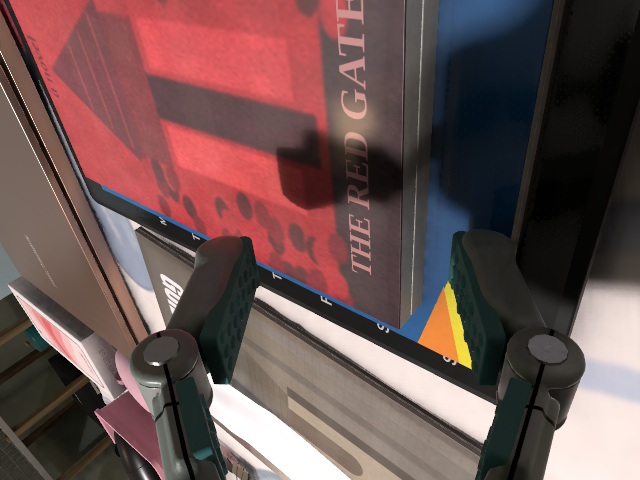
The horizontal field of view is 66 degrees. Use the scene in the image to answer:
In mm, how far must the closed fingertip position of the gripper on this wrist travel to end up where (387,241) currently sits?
18

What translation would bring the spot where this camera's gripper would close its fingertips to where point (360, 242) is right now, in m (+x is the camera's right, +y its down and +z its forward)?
(0.004, -0.008, 0.018)

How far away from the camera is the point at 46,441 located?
7.137ft

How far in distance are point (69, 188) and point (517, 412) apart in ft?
1.060

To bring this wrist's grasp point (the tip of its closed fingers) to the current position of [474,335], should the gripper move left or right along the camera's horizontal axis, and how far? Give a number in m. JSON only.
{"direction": "right", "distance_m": 0.024}

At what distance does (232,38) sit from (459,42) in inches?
2.27

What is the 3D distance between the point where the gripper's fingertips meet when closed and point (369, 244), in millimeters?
20

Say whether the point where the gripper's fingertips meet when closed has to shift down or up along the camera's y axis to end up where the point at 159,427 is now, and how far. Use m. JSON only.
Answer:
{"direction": "down", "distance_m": 0.024}

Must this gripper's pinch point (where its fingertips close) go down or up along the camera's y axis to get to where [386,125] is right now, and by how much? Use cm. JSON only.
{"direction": "up", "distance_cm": 3.4}

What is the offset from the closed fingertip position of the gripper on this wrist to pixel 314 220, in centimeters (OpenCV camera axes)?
(-0.9, -1.4, 2.7)

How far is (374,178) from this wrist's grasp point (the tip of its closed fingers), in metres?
0.025

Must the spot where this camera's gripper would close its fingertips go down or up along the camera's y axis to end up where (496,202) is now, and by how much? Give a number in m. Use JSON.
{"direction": "up", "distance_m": 0.018}

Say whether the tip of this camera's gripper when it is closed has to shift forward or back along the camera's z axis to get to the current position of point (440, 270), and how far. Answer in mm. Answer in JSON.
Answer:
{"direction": "forward", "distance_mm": 25}

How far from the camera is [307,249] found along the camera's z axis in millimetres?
157

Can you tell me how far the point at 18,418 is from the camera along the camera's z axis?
2294 mm

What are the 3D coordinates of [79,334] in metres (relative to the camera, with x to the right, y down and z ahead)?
(-0.238, 0.093, 0.490)

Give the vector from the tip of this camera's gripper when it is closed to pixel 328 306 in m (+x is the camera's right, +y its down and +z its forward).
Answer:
(-0.004, 0.019, 0.089)

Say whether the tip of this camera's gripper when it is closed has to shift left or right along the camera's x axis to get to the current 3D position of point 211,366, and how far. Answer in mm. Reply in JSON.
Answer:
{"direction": "left", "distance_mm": 30}

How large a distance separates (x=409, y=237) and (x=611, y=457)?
10.7 centimetres

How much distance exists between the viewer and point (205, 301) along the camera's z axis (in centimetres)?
10.4
